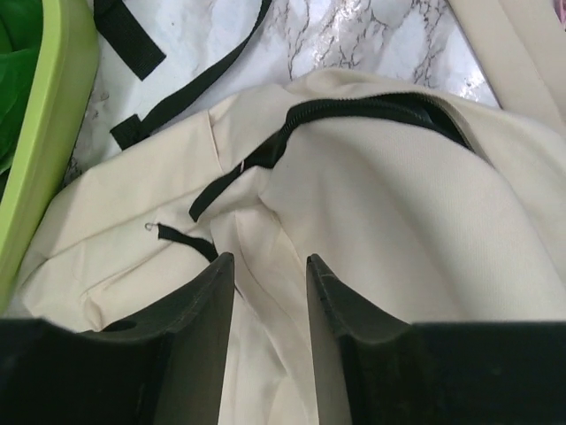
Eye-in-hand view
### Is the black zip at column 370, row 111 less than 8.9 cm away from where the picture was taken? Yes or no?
No

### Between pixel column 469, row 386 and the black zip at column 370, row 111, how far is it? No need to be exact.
13 cm

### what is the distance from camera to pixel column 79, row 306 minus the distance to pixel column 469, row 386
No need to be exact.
24 cm

